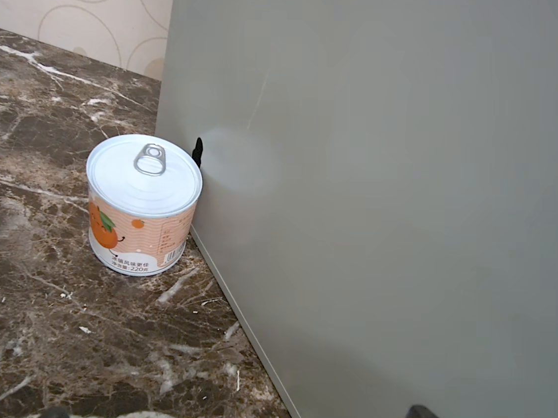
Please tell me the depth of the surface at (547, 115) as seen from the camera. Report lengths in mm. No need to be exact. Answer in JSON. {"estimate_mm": 101}
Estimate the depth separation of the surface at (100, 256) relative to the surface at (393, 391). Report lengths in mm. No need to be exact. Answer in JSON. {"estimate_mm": 75}
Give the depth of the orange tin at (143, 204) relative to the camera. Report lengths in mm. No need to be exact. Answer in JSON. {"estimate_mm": 199}
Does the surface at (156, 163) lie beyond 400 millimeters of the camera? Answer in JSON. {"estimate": false}
